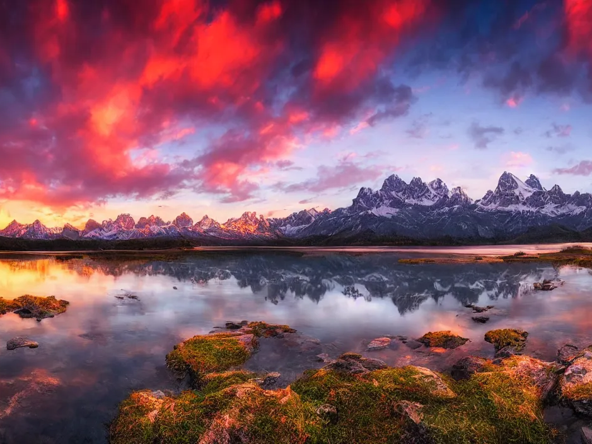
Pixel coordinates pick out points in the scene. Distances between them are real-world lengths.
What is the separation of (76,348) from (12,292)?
2830 centimetres

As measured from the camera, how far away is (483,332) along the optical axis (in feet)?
68.1

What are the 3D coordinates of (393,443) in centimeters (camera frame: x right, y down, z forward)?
(261, 580, 892)

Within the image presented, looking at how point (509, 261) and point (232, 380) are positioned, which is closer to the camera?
point (232, 380)

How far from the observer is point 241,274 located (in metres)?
62.6

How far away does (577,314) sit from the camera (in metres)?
23.8

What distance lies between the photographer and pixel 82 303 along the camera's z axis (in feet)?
114

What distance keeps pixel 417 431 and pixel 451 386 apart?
3075 millimetres

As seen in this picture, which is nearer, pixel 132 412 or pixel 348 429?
pixel 348 429

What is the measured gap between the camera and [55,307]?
32.0 m

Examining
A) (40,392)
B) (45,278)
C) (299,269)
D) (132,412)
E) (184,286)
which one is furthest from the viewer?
(299,269)

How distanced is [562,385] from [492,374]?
218 centimetres

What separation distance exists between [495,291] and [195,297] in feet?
103

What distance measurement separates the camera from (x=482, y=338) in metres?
19.5

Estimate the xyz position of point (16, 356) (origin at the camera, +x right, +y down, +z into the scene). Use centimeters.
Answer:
(-1373, 678, 1975)

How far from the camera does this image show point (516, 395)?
10.1 meters

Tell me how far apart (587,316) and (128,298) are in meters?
39.4

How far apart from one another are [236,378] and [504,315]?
21.0 m

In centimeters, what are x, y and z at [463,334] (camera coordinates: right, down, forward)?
(1038, 693, 2039)

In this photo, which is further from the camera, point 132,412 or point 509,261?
point 509,261

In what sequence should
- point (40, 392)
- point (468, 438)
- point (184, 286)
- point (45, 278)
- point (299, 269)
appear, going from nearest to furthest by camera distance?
point (468, 438)
point (40, 392)
point (184, 286)
point (45, 278)
point (299, 269)

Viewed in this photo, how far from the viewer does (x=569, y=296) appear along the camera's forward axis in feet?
101

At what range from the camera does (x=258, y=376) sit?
14764 millimetres
